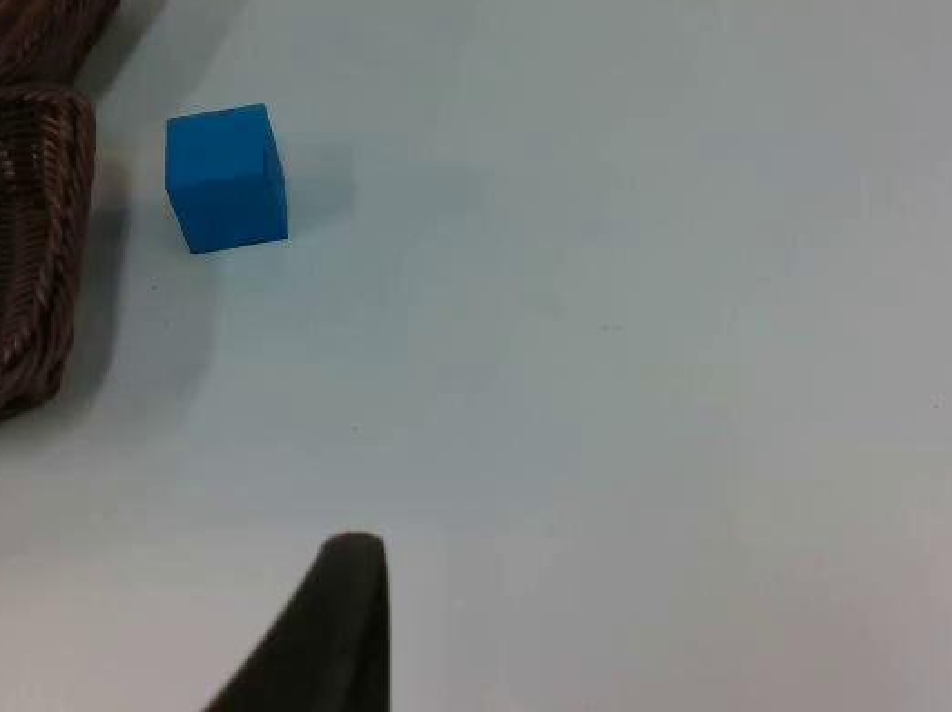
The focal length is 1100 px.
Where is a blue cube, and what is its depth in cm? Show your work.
Position in the image: (229, 178)
Edge pixels: (214, 112), (235, 246)
Apparent span = sqrt((235 - 214)**2 + (246 - 112)**2) = 136 px
True span ~ 6.7 cm
Distance from the camera = focal length * true span / apparent span = 1100 * 6.7 / 136 = 54.2 cm
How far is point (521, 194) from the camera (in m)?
0.565
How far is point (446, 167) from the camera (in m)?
0.583
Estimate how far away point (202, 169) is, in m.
0.525
